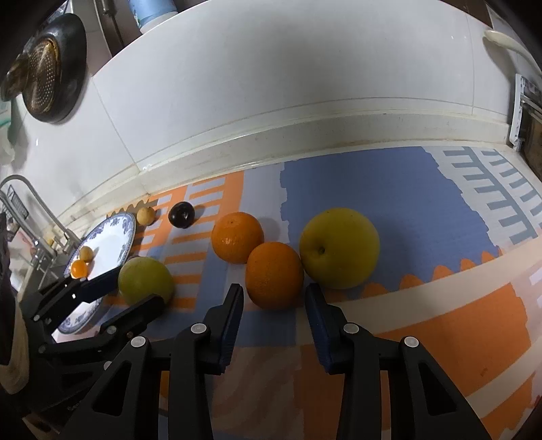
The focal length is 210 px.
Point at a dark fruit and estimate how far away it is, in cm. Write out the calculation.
Pixel: (181, 216)
Opposite edges: (181, 201), (181, 228)
Apparent size = 228 - 201 = 27 px
Real size: about 2.8 cm
Depth = focal length * real size / apparent size = 210 * 2.8 / 27 = 21.8 cm
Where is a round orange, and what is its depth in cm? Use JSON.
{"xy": [273, 275], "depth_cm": 10.9}
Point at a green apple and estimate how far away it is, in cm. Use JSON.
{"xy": [339, 243], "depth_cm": 10.3}
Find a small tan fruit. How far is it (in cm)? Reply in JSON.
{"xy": [145, 214], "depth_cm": 23.2}
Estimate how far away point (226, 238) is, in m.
0.146
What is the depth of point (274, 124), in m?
0.243
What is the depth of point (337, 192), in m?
0.192
